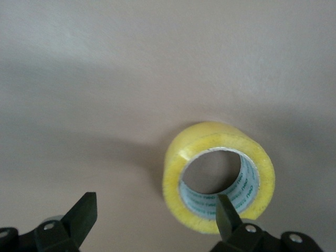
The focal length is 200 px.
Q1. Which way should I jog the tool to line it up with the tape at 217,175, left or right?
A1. right

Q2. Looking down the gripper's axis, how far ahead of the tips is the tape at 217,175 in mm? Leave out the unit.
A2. 85

